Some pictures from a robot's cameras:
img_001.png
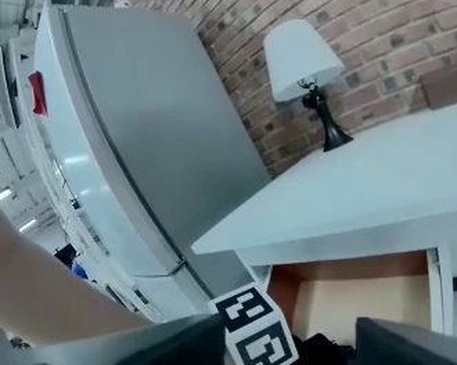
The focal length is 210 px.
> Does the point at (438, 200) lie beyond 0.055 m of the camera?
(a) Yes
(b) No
(a) Yes
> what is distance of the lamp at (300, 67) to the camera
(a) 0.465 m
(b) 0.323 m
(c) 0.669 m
(a) 0.465 m
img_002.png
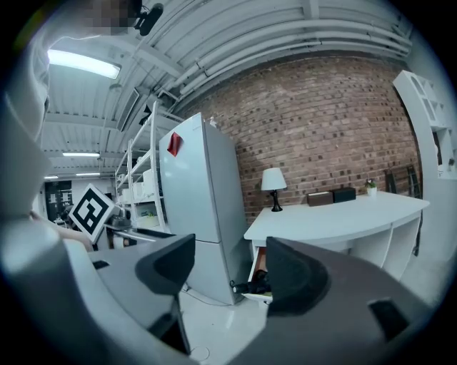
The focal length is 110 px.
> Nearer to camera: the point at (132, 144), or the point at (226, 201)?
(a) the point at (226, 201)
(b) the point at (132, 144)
(a) the point at (226, 201)
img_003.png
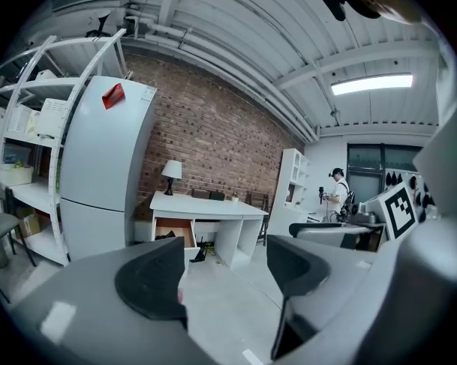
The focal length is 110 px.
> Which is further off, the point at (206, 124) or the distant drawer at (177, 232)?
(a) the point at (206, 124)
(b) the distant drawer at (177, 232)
(a) the point at (206, 124)
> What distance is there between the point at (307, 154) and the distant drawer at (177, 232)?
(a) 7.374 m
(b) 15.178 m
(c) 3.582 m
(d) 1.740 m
(c) 3.582 m
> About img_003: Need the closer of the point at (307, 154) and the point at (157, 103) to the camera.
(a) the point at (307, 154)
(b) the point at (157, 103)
(b) the point at (157, 103)
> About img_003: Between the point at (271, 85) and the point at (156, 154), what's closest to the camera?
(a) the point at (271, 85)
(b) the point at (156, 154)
(b) the point at (156, 154)
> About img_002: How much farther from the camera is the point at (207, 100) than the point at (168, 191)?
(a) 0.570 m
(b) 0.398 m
(a) 0.570 m
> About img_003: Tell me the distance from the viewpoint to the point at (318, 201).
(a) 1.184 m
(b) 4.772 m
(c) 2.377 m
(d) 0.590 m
(c) 2.377 m
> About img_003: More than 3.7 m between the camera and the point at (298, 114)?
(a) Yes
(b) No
(b) No
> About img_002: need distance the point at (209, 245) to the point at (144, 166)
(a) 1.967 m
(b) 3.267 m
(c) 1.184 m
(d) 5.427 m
(c) 1.184 m
